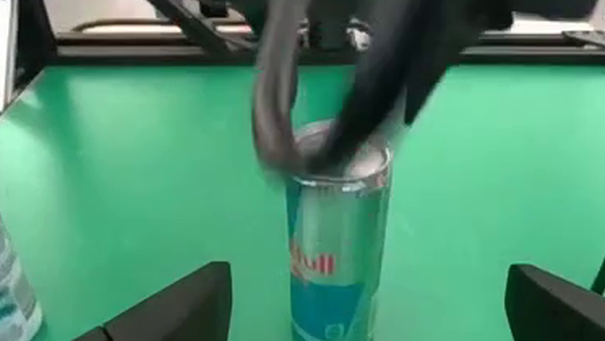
- Which one's nearer, point (167, 275) or the can at (338, 267)? Tell me briefly.
- Looks like the can at (338, 267).
- Range to point (454, 70)? Tell me briefly.
- Around 67.2 centimetres.
- Does point (441, 271) fall at a range of less than 20 centimetres from the camera? Answer yes or no.
- no
- Distance of point (193, 140) from the lens? Answer in a sentence.
- The depth is 52.8 centimetres.
- I want the depth gap: how far behind point (464, 205) is point (17, 46)? Tell me briefly.
- 20.7 centimetres farther.
- Less than 30 centimetres between the lens and point (526, 114)? Answer yes or no.
- no
